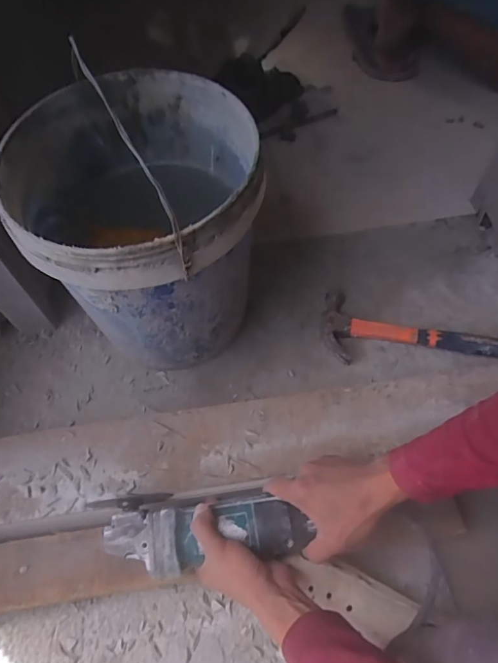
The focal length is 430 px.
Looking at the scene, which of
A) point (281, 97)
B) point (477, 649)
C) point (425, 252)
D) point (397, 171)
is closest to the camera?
point (477, 649)

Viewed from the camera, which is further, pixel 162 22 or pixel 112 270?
pixel 162 22

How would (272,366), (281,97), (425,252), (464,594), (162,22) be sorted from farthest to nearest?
1. (162,22)
2. (281,97)
3. (425,252)
4. (272,366)
5. (464,594)

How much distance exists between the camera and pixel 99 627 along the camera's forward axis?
1.645ft

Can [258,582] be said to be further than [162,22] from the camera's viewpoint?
No

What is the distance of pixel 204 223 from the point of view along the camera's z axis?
17.24 inches

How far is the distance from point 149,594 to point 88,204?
0.542m

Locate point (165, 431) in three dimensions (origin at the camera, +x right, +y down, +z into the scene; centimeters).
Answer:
(-11.6, 13.9, 58.7)

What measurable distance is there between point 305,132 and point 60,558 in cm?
97.7

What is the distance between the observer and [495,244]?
81.1 cm

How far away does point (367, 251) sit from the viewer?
841 mm

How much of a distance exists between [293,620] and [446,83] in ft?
4.011

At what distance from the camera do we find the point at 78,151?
1.966 feet

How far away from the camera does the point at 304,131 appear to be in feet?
3.402

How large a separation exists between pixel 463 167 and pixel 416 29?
15.63 inches

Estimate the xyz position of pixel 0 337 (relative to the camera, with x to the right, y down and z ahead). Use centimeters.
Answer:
(-42.6, 1.1, 72.9)

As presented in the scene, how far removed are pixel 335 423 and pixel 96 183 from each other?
0.483 m

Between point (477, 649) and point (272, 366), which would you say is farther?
point (272, 366)

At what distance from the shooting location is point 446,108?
3.518ft

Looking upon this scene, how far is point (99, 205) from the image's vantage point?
648 millimetres

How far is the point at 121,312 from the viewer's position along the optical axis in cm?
53.2

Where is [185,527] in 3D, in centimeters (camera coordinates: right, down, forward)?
(-6.8, 21.0, 44.8)

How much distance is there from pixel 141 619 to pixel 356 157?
94.8cm
